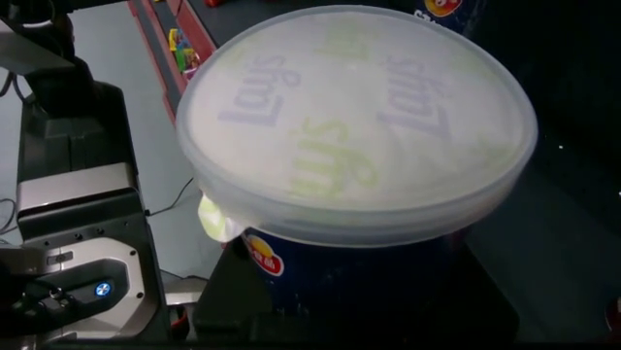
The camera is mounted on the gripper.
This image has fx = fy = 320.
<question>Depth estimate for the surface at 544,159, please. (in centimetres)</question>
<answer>41.0 centimetres.</answer>
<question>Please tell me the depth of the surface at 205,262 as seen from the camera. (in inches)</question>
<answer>46.5 inches.</answer>
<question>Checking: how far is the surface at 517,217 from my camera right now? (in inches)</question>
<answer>14.1 inches.</answer>
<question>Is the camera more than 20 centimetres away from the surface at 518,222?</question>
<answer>Yes.</answer>
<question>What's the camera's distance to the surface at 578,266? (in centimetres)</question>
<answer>32.8 centimetres.</answer>
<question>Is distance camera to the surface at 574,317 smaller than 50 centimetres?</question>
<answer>Yes.</answer>
